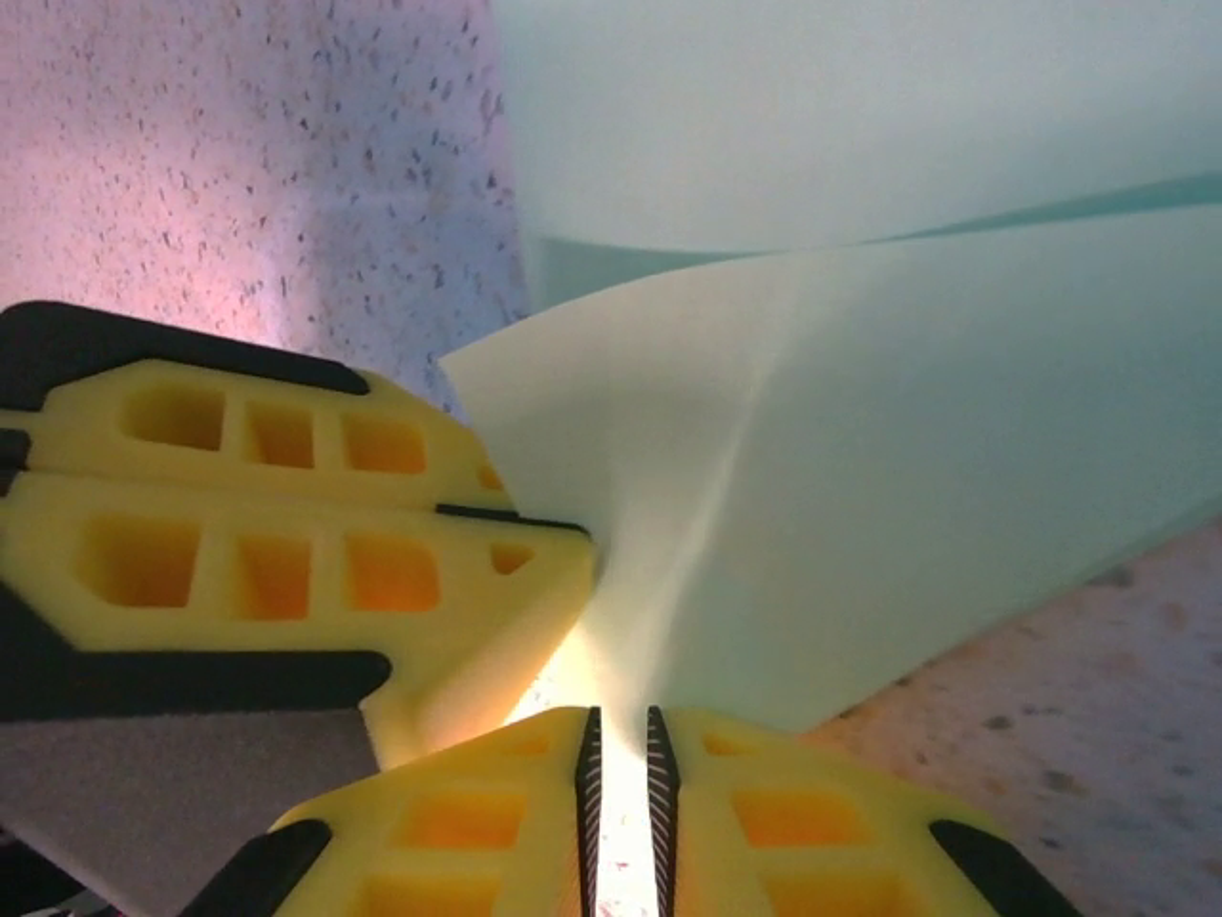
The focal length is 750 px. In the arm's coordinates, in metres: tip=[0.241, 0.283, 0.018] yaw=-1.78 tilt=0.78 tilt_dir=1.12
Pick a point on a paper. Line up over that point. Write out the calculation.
Paper: at (917, 497)
Spot straight below the gripper: (660, 719)
Gap right in the picture ≈ 0.030 m
Gap up in the picture ≈ 0.037 m
Picture right, in the arm's axes = (cos(yaw), sin(yaw)) = (cos(-1.78), sin(-1.78)) = (-0.208, -0.978)
Picture up, in the arm's axes = (-sin(yaw), cos(yaw)) = (0.978, -0.208)
Move = gap right · picture right + gap up · picture up = 0.030 · (-0.208, -0.978) + 0.037 · (0.978, -0.208) = (0.030, -0.037) m
Goal = tip + move = (0.241, 0.283) + (0.030, -0.037) = (0.271, 0.246) m
Length of the move = √(0.030² + (-0.037)²) = 0.048 m
Lined up already (within 0.02 m)? 0.048 ≥ 0.02, so no
